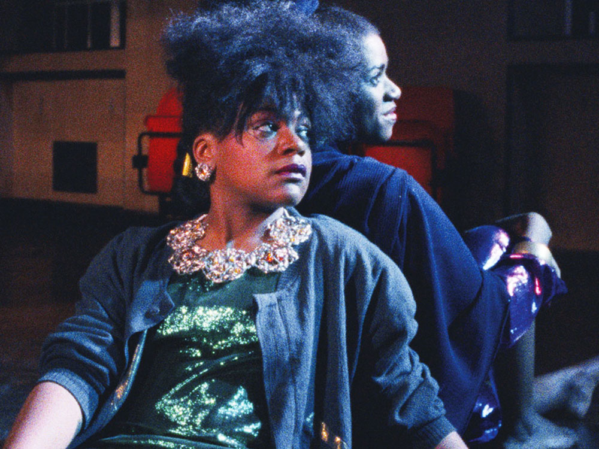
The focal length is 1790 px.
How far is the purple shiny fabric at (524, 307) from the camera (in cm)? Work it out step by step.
Edge pixels: (494, 225), (494, 439)
True size ≈ 38.9 cm
Size in the image = 439 − 225 = 214 px
Distance from the camera = focal length × true size / size in the image = 1790 × 38.9 / 214 = 325.4 cm
